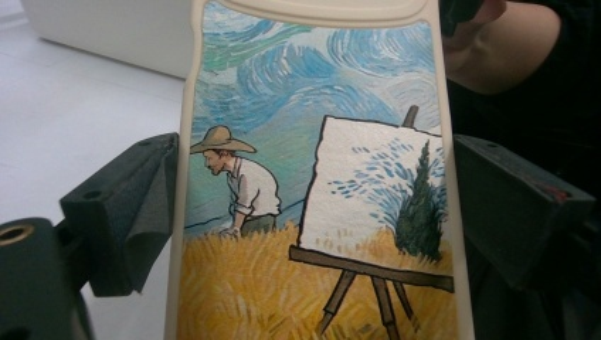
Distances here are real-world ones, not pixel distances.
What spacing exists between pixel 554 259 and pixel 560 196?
0.015m

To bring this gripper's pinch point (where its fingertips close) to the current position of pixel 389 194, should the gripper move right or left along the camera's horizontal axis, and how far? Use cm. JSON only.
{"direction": "right", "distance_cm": 1.9}

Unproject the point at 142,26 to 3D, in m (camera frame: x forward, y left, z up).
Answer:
(0.275, 0.143, 0.130)

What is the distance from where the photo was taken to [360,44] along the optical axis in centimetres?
9.2

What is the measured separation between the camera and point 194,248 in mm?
80

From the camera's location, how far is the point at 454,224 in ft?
0.277

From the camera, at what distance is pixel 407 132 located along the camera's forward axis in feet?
0.283

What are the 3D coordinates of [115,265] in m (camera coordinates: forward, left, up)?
(0.066, 0.040, -0.020)

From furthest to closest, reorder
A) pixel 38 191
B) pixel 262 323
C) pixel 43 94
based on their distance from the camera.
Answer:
pixel 43 94 > pixel 38 191 > pixel 262 323

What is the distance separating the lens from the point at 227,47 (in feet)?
0.299

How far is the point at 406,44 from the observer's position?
0.092 meters

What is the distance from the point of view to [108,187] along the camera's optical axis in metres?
0.062

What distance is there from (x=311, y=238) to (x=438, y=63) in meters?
0.065

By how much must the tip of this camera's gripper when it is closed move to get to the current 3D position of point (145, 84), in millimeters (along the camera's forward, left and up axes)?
(186, 154, 78)

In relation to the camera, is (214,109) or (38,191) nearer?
(214,109)

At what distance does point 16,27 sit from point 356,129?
419 millimetres

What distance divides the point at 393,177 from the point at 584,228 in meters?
0.041

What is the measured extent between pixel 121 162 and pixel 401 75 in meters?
0.079

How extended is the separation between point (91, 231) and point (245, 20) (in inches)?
2.73

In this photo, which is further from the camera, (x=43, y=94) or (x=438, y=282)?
(x=43, y=94)

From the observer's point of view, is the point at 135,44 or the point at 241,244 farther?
the point at 135,44

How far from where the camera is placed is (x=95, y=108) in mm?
253

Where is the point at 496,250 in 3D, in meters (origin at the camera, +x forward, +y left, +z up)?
(0.077, -0.049, -0.020)

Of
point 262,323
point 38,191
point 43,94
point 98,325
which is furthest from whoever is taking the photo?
point 43,94

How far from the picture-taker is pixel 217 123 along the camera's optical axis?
0.087 m

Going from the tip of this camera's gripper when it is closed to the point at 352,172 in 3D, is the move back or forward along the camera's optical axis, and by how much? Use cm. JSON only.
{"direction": "back", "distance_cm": 2.4}

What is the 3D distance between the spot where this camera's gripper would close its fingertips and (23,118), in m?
0.243
